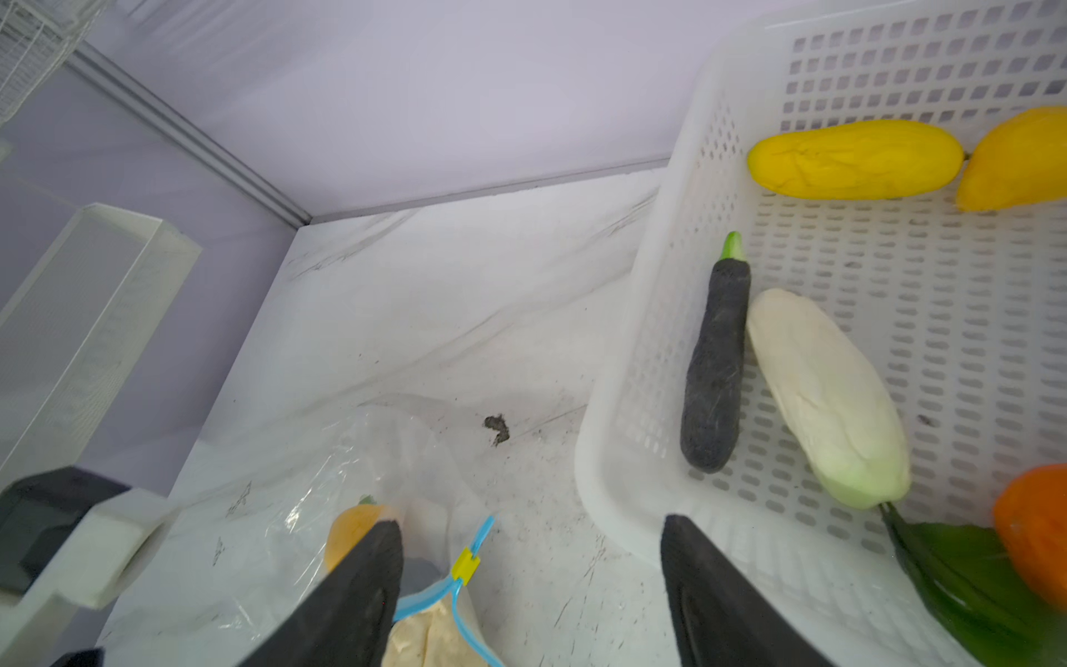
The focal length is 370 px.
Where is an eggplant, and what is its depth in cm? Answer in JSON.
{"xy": [713, 378], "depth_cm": 25.2}
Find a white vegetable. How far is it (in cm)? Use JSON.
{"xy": [831, 397], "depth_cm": 21.3}
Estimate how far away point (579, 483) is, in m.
0.198
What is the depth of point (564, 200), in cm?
43.3
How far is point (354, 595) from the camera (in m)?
0.071
